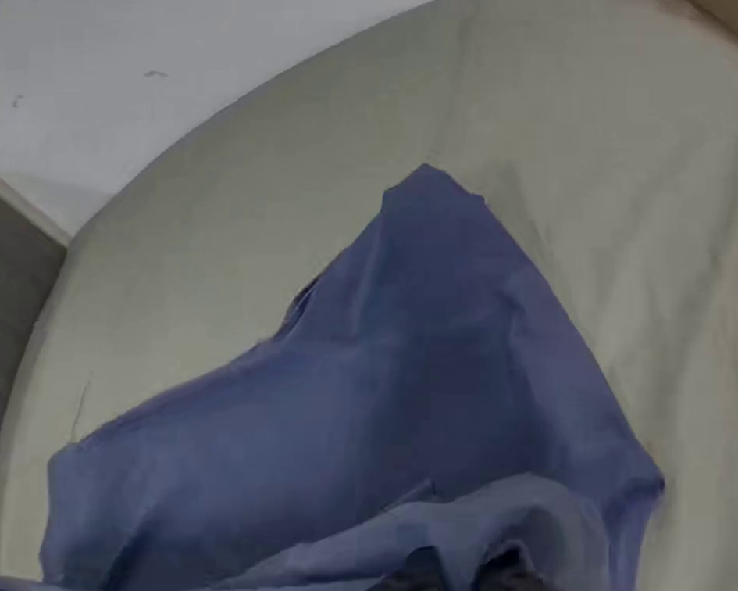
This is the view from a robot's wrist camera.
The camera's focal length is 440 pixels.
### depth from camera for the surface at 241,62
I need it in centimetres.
Approx. 85.4 centimetres.

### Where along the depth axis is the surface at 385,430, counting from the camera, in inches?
Approx. 10.3 inches.

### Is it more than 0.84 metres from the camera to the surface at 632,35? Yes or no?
No.

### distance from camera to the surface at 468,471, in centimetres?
Approx. 21.9 centimetres.

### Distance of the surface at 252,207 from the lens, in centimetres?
Approx. 53.9 centimetres.

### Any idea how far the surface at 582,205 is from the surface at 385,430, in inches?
Approx. 8.4 inches.

